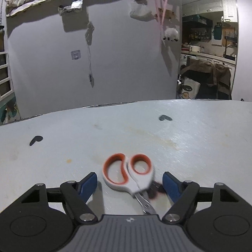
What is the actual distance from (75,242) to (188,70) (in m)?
1.008

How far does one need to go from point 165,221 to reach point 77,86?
2.970 ft

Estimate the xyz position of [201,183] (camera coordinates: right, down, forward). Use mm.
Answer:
(92, 67, 148)

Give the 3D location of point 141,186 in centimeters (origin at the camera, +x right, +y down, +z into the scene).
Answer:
(1.6, 6.3, 14.3)

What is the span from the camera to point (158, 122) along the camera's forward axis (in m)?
0.275

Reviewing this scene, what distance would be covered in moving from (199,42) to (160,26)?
2411mm

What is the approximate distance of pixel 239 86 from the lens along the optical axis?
132.2 cm

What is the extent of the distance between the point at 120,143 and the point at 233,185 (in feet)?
0.582

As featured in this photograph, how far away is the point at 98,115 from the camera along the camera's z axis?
0.308m

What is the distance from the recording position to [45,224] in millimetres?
45

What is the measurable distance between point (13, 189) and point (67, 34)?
2.776 ft

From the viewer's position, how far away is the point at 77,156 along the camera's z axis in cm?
19.6

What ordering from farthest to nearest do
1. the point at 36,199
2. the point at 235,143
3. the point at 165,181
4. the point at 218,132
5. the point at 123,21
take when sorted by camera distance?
the point at 123,21, the point at 218,132, the point at 235,143, the point at 165,181, the point at 36,199

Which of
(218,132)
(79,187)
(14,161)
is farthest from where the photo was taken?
(218,132)

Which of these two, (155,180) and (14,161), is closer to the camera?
(155,180)

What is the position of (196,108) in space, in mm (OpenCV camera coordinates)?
(177, -46, 331)

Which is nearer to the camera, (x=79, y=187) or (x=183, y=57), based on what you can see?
(x=79, y=187)

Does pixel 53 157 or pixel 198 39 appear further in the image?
pixel 198 39

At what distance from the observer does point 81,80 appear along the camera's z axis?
83.7 centimetres

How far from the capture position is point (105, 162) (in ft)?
0.574

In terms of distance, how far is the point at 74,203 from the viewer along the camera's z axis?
6.7 centimetres

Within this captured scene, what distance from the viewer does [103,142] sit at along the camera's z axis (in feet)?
0.735

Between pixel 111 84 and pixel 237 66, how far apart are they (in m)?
1.586
